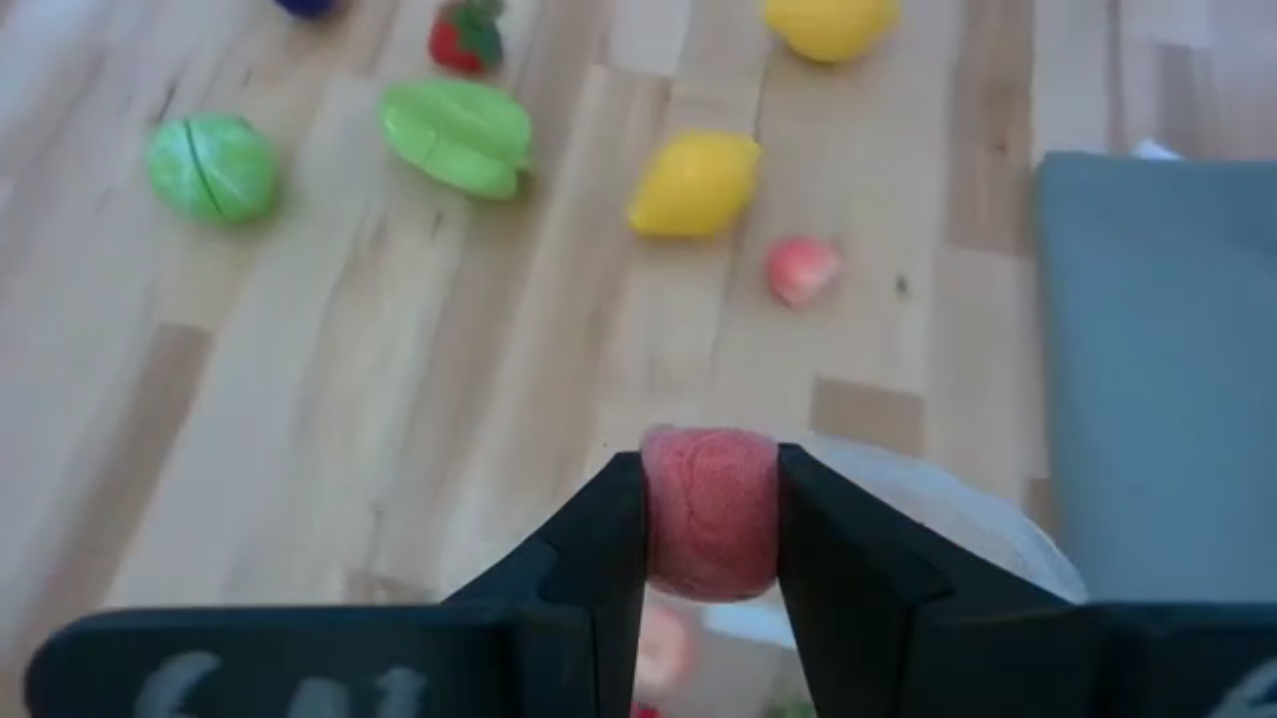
Prompt: With a horizontal ruler's zero at the left edge of the photo, which has the larger reading, the lemon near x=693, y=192 or the red strawberry near x=467, y=50?
a. the lemon b. the red strawberry
Response: a

Prompt: Which appears later when sweeping across the photo from left to right, the lemon or the red strawberry near x=467, y=50?
a. the red strawberry b. the lemon
Response: b

